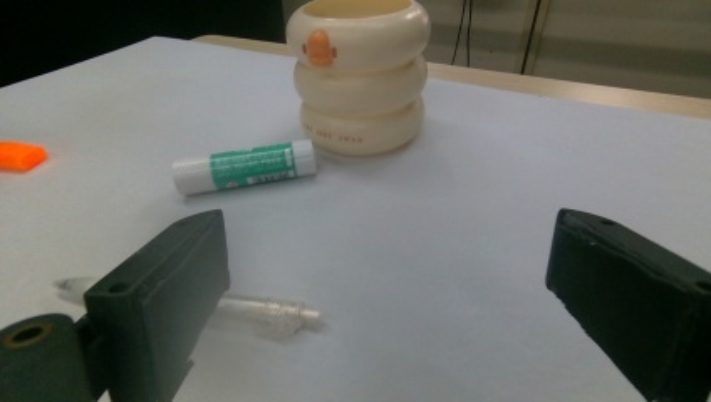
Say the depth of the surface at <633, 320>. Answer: 7.0 cm
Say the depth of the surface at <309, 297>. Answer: 18.5 cm
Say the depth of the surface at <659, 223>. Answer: 20.7 cm
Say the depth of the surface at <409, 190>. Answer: 24.6 cm
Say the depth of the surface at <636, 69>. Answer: 118.9 cm
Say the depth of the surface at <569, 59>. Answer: 126.3 cm
